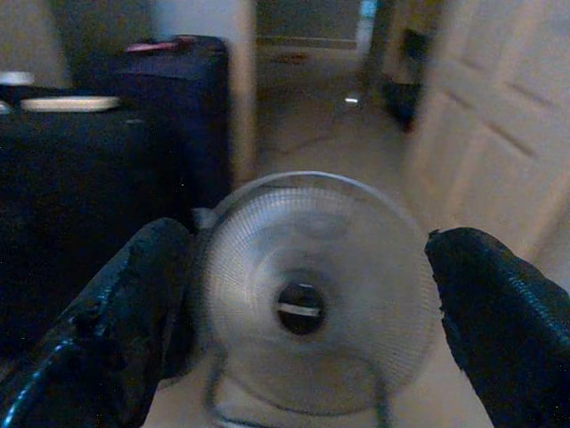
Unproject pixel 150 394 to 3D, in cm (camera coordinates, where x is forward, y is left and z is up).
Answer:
(7.5, 2.8, -3.8)

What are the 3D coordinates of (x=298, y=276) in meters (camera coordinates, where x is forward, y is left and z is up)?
(0.609, -0.023, -0.112)

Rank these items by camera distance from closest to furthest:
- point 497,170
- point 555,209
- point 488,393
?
1. point 488,393
2. point 555,209
3. point 497,170

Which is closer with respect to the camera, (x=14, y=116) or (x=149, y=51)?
(x=14, y=116)

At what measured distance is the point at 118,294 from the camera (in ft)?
0.225

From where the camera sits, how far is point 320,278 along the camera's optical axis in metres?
0.602

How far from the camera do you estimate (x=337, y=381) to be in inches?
24.47

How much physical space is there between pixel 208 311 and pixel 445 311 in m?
0.632

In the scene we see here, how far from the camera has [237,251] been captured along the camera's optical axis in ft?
2.141

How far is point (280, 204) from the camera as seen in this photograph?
0.624 metres

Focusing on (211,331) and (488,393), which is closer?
(488,393)

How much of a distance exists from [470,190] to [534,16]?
1.423 feet

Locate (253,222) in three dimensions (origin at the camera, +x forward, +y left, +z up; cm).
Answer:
(64.0, 5.7, -2.2)

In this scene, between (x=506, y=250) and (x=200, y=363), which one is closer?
(x=506, y=250)

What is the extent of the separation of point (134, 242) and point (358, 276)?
0.553 m

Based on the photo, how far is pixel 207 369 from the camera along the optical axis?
0.841 m

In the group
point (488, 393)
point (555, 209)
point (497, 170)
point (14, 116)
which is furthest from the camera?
point (497, 170)

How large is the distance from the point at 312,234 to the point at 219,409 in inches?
17.87

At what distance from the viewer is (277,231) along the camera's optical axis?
63.0cm

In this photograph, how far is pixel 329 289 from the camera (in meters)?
0.595

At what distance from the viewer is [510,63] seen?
0.886 meters

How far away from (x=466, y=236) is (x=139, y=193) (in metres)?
0.557

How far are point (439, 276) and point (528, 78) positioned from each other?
3.158 feet
